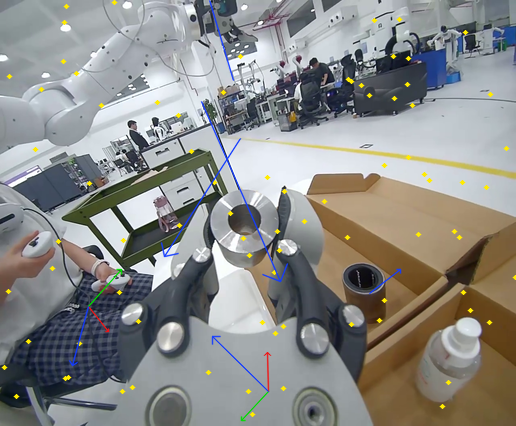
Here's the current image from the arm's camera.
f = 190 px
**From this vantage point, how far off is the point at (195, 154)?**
I'd estimate 1162 millimeters.

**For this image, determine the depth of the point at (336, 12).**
It's about 4460 millimeters away.

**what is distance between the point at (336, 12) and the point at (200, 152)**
approx 6191 millimeters

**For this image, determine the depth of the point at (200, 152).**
It's roughly 1147 millimeters from the lens.

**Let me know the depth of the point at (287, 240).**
Close to 92 millimeters.

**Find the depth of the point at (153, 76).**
It's roughly 5685 millimeters from the lens.

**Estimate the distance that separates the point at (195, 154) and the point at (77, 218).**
It's about 654 millimeters.

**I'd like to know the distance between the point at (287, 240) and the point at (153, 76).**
Looks like 7480 millimeters.

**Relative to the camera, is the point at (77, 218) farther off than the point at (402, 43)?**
No

